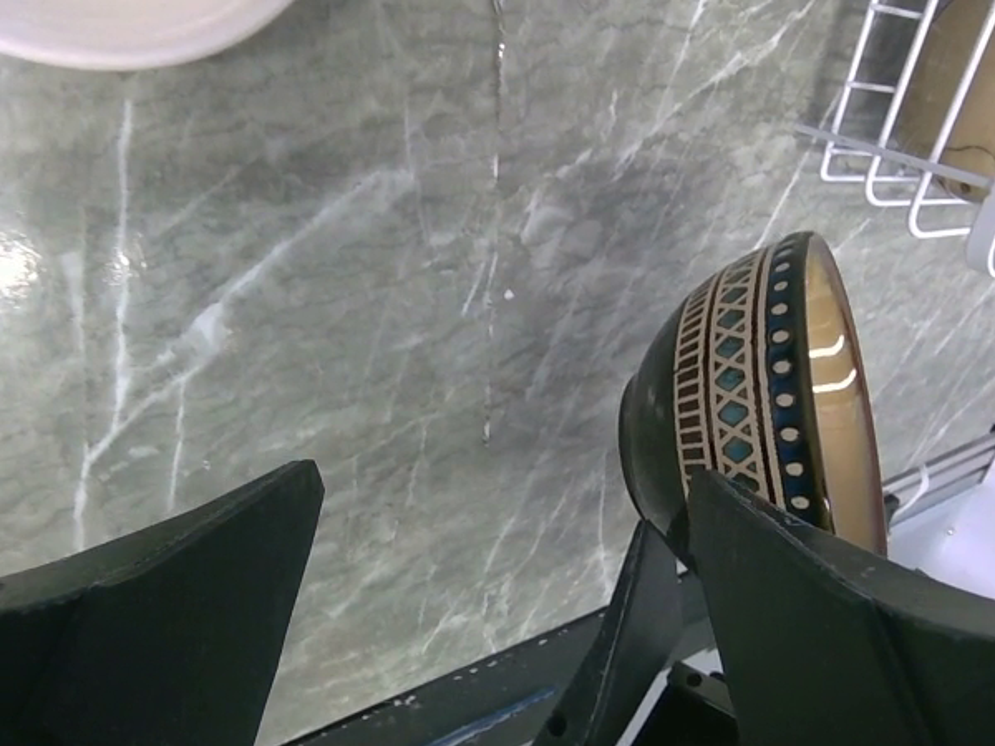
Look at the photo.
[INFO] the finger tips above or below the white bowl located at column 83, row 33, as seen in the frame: below
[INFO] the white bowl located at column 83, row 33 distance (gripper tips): 12.8 centimeters
